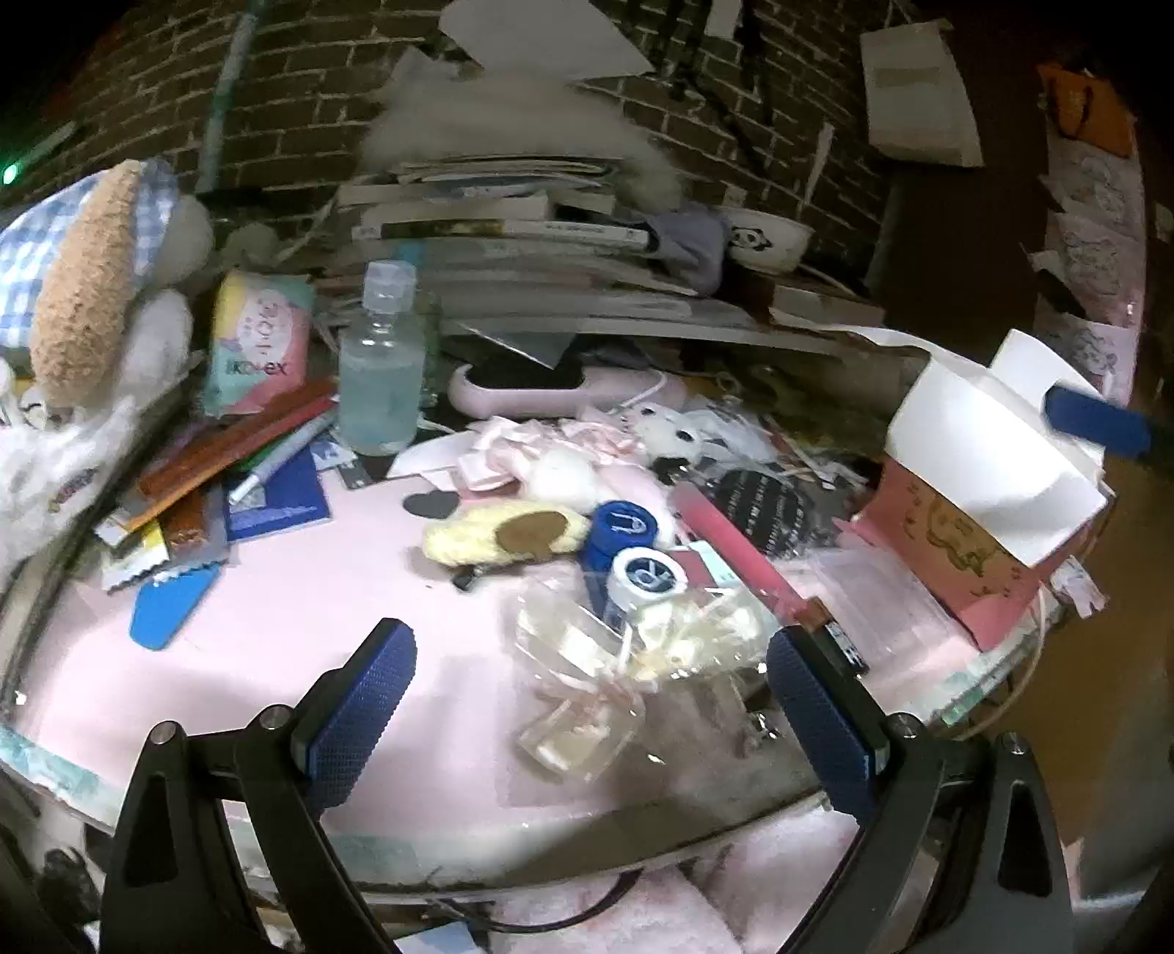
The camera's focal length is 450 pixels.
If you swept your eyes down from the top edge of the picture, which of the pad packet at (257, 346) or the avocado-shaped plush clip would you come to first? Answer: The pad packet.
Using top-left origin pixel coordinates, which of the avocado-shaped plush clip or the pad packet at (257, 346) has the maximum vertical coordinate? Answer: The avocado-shaped plush clip.
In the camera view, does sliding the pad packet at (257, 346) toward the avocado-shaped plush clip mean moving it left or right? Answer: Right.
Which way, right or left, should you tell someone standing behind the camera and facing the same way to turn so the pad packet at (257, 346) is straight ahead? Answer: Left.
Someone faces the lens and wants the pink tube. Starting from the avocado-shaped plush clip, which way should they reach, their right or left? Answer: Left.
